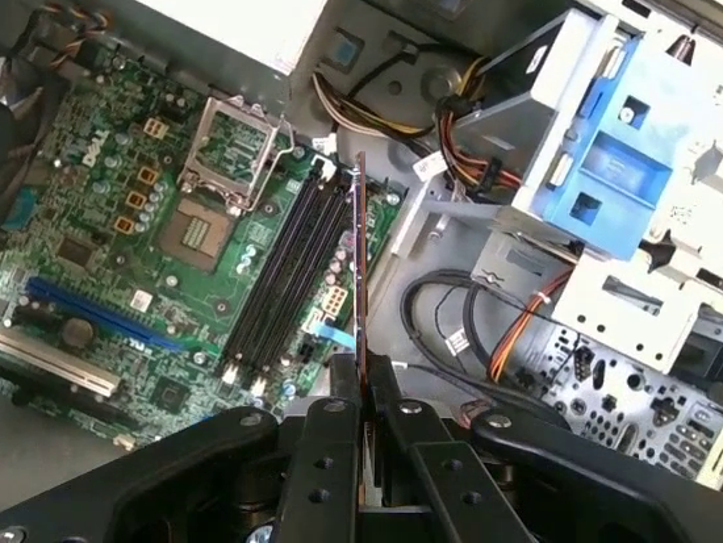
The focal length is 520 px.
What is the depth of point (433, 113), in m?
0.367
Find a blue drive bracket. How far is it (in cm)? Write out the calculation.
Position in the image: (636, 115)
Opposite edges: (575, 236), (673, 58)
Size in the image = sqrt((673 - 575)^2 + (236 - 58)^2) = 203 px
Actual size: about 8.2 cm
Depth = focal length * actual size / size in the image = 520 * 8.2 / 203 = 21.0 cm
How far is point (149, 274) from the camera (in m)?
0.353
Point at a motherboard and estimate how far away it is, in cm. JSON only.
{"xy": [163, 285], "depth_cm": 35.5}
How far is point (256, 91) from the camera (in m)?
0.280
